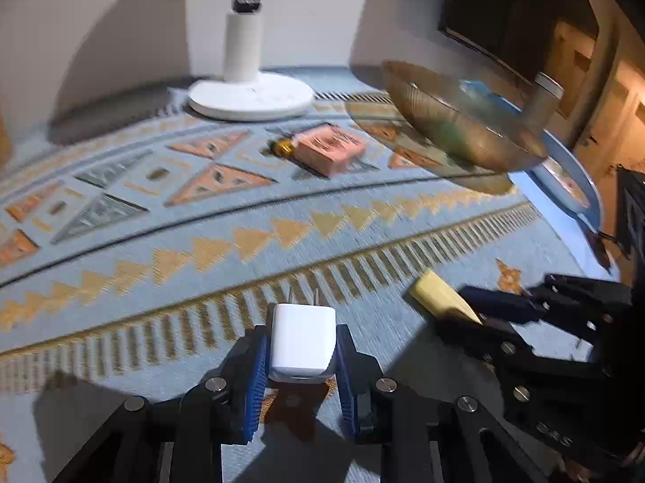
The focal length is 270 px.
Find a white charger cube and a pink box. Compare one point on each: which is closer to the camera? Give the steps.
White charger cube: pixel (303, 343), depth ~ 10.4 cm
Pink box: pixel (328, 150), depth ~ 20.7 cm
Depths: 10.4 < 20.7
Closer: white charger cube
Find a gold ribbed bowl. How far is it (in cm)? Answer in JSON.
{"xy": [446, 109], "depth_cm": 21.2}
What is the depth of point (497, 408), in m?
0.117
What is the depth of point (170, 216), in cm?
17.0
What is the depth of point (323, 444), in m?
0.104
